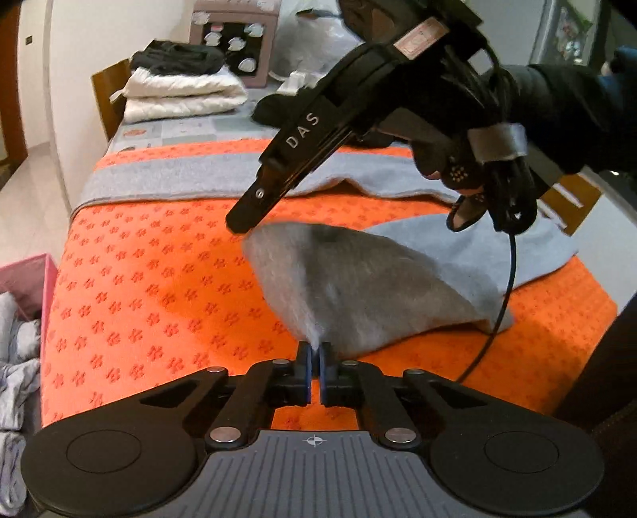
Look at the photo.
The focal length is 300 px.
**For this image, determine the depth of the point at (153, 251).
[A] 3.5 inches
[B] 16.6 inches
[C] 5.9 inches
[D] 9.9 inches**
D

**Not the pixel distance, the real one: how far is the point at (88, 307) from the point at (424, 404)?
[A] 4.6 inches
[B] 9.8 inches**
B

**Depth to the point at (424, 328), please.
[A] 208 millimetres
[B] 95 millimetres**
A

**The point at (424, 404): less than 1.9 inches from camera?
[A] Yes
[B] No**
B

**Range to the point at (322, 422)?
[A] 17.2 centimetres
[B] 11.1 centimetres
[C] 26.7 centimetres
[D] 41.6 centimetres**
A

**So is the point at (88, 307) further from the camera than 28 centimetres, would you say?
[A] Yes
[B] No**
B

